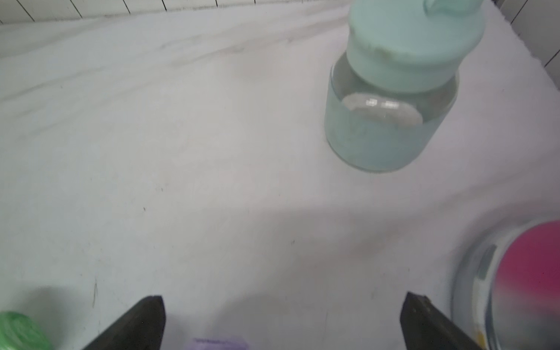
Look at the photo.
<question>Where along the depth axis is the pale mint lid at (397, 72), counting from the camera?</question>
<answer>13.1 centimeters</answer>
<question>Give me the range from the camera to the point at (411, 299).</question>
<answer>9.8 centimeters</answer>
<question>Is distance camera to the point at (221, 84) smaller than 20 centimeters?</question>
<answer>no</answer>
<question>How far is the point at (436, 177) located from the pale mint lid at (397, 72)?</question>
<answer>10.1 centimeters</answer>
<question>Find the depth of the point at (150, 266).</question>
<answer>17.5 centimeters</answer>
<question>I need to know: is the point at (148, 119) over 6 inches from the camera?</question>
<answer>yes</answer>
